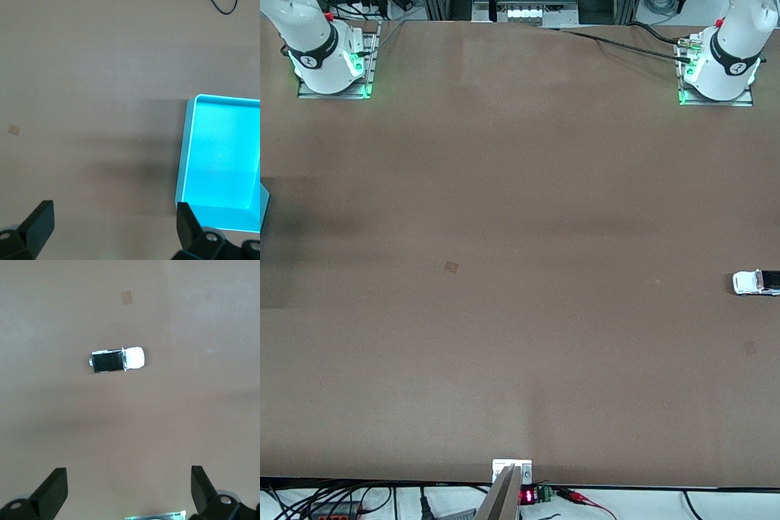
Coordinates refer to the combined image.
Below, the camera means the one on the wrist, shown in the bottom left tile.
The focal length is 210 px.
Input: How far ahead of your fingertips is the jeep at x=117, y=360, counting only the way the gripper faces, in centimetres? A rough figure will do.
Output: Something like 35 cm.
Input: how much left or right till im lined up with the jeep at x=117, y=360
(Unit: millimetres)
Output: Roughly 53 mm to the left.
